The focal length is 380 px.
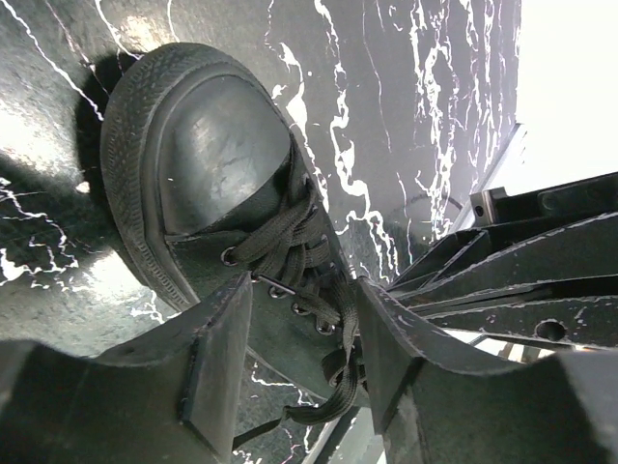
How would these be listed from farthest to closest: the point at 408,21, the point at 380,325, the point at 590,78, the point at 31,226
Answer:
the point at 590,78, the point at 408,21, the point at 31,226, the point at 380,325

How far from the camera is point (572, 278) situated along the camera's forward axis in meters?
0.133

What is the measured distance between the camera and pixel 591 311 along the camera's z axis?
0.130 metres

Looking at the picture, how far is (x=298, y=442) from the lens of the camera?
30.7 cm

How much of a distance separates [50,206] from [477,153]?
465mm

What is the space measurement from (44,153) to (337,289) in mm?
127

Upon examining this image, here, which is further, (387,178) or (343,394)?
(387,178)

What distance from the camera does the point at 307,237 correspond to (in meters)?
0.167

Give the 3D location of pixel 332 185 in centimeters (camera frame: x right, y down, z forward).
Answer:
(1.5, -3.5, 25.9)

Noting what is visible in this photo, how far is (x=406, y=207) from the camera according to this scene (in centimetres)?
35.4

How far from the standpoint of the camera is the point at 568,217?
0.143m

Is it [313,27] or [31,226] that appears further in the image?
[313,27]

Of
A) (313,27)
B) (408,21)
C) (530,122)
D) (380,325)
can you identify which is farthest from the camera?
(530,122)

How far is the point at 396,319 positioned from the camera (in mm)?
98

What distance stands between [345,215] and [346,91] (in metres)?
0.086

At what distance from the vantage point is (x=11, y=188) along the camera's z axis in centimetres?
12.4

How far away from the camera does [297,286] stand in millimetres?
170

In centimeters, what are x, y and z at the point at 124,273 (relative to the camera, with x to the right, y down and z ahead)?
(-8.0, 1.6, 16.1)

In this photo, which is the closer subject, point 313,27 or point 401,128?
point 313,27

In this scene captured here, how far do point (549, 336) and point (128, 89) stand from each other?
172 mm

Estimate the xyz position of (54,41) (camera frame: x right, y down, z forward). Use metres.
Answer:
(-0.085, -0.065, 0.124)

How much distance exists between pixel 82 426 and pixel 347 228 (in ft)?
0.821

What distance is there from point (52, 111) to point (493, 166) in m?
0.548
